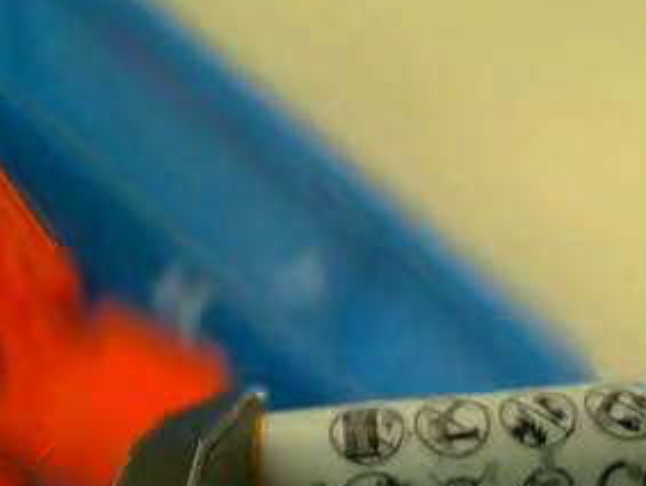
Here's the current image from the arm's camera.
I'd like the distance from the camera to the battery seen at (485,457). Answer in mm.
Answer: 87 mm
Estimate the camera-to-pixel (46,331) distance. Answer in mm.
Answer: 195 mm
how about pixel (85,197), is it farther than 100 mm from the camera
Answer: yes
